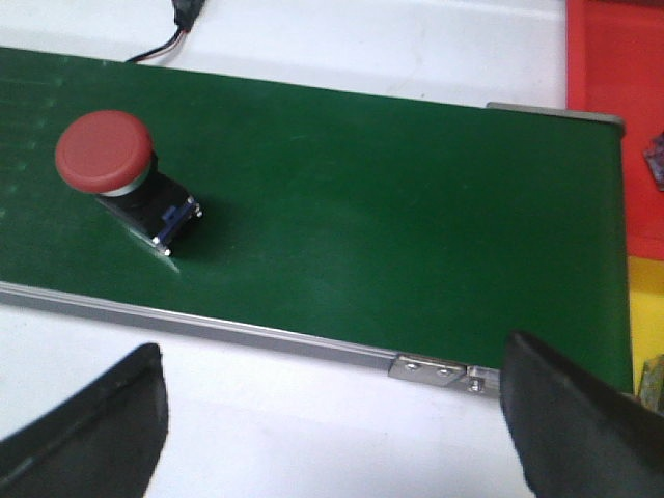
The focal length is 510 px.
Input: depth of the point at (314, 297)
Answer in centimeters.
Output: 25.3 cm.
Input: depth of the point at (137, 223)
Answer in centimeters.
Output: 23.4 cm.
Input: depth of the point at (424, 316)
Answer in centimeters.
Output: 24.8 cm.
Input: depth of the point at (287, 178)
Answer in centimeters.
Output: 27.8 cm.
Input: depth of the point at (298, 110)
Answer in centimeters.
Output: 29.4 cm.
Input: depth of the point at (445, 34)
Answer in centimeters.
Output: 39.8 cm.
